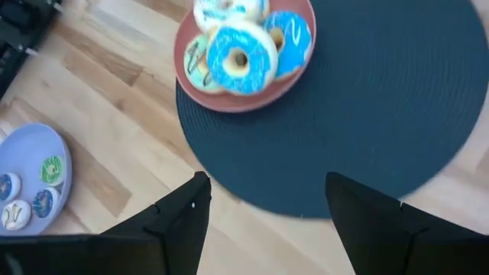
To face the donut @ (241, 50) head-on, the hand should translate two centimetres left and five centimetres up.
The donut @ (241, 50) appears at a camera distance of twenty-six centimetres.
From the hand's current position, the pink plate @ (225, 102) is to the left.
For the fingertips to be even with the pink plate @ (225, 102), the arm must advance twenty-two centimetres.
